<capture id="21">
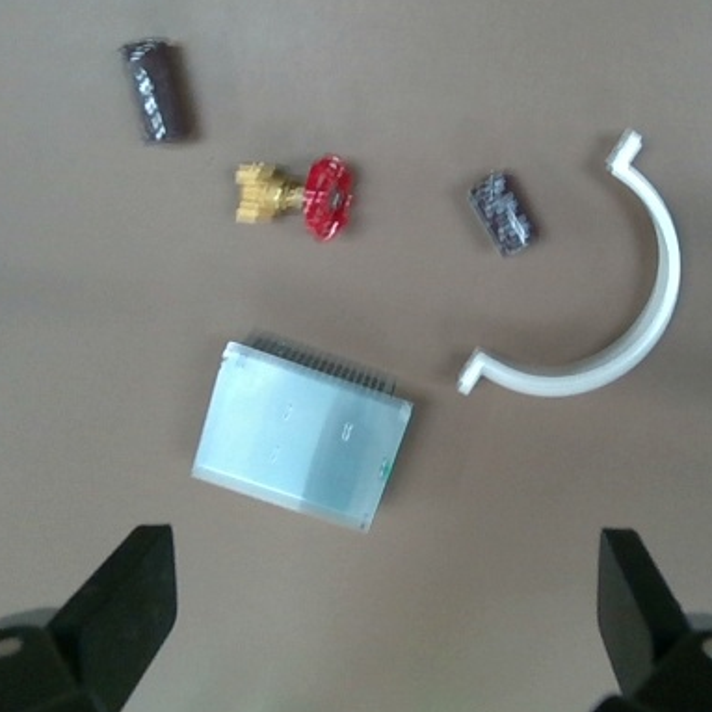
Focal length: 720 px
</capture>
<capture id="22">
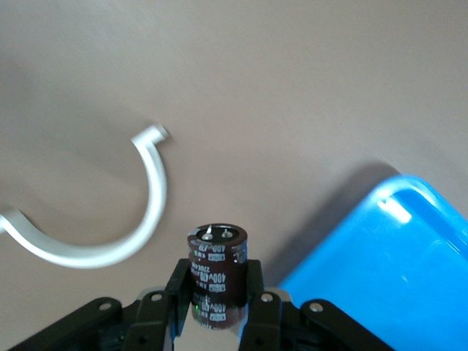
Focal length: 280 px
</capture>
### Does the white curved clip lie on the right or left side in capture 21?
right

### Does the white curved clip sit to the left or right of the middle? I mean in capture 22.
left

